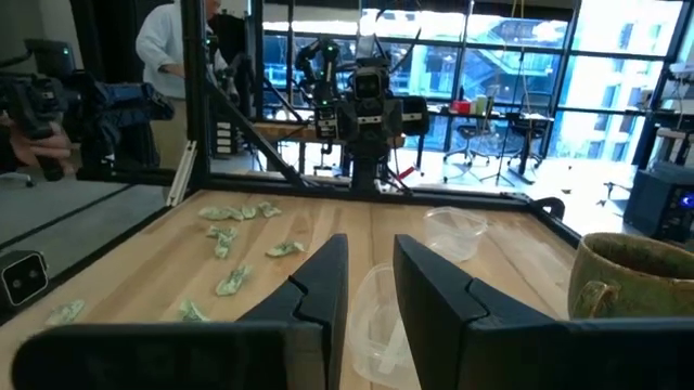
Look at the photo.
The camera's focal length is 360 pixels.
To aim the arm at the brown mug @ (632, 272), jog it two hundred thirty-four millimetres right and one hundred twelve millimetres down.
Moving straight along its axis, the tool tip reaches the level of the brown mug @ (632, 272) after one hundred sixty-one millimetres.
